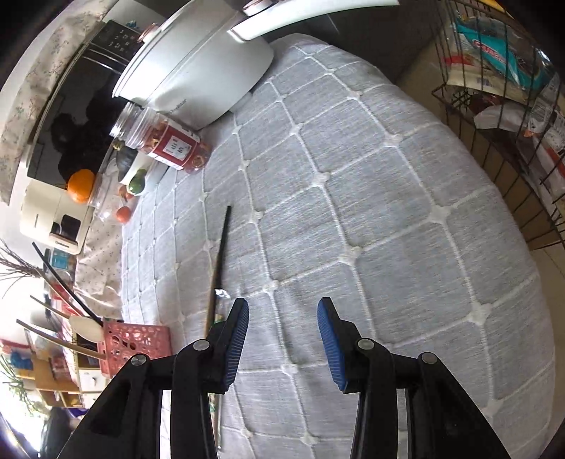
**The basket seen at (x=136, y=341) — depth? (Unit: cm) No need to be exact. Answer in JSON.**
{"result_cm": 21}

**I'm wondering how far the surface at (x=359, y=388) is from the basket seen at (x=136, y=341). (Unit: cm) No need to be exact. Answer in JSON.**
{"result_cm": 27}

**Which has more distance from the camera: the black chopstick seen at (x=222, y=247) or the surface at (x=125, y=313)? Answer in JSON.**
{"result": "surface at (x=125, y=313)"}

